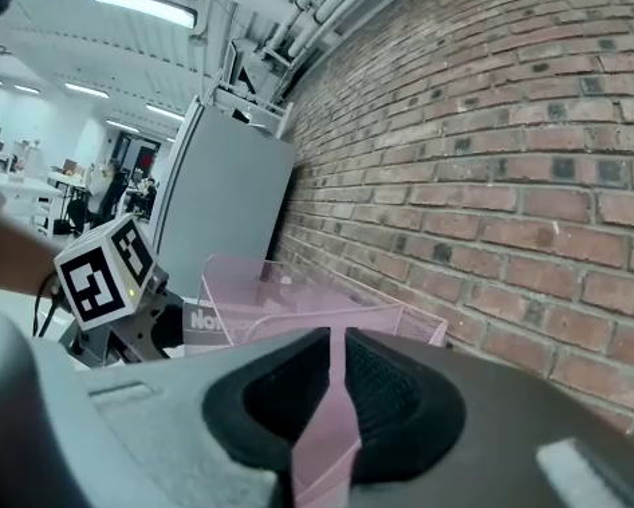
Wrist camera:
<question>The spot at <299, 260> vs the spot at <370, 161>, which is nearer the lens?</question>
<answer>The spot at <370, 161></answer>
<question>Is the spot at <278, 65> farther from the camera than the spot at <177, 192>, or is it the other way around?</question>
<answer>The spot at <278, 65></answer>
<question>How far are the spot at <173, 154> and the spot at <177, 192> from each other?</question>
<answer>~159 mm</answer>
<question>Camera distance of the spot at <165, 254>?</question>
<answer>~782 mm</answer>
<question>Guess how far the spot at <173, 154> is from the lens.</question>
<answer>~701 mm</answer>
